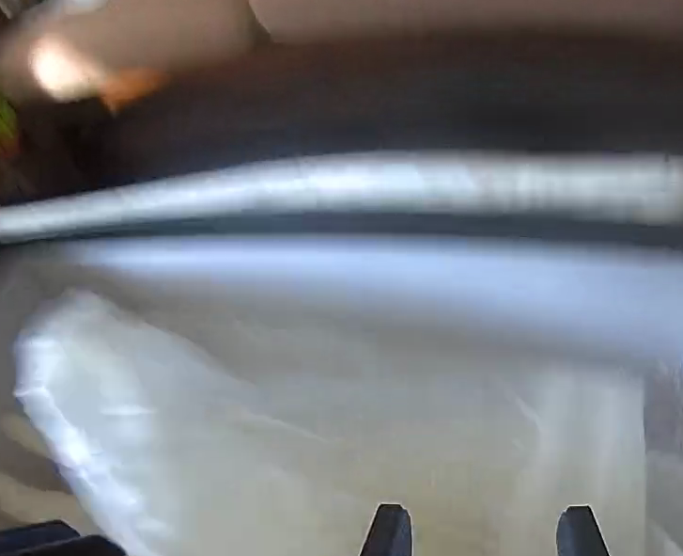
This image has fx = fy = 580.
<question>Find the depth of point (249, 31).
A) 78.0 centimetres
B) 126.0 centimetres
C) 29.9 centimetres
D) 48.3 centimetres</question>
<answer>A) 78.0 centimetres</answer>
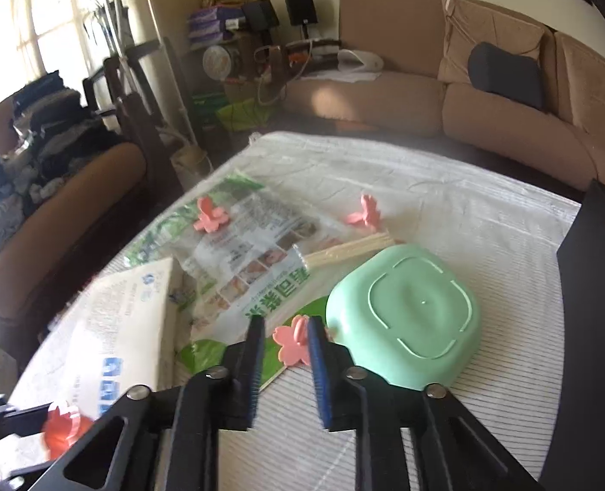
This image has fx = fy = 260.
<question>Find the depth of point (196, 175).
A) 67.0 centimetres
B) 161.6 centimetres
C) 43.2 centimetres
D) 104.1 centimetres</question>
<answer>D) 104.1 centimetres</answer>
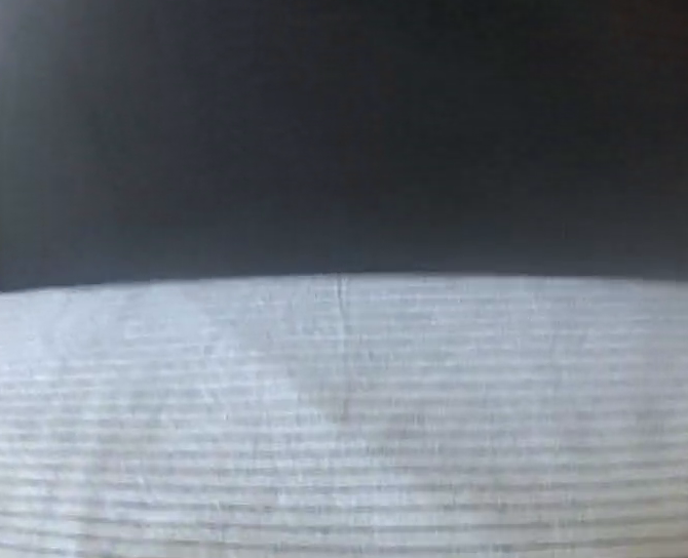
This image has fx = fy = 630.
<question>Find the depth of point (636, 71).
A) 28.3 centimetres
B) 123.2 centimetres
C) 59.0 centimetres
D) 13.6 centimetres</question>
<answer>D) 13.6 centimetres</answer>
